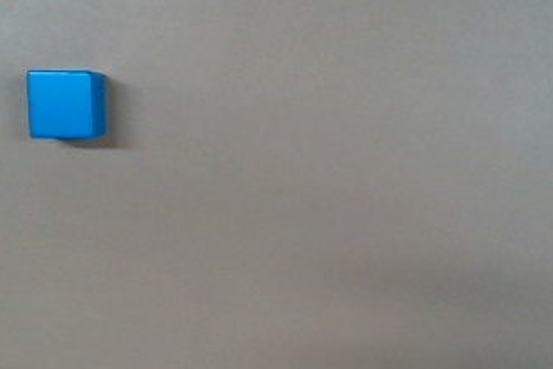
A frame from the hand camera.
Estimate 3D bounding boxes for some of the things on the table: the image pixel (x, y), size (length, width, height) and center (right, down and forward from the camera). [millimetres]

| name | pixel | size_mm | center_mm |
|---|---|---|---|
| blue cube | [62, 104] | [52, 47, 49] | [-160, -62, 504] |

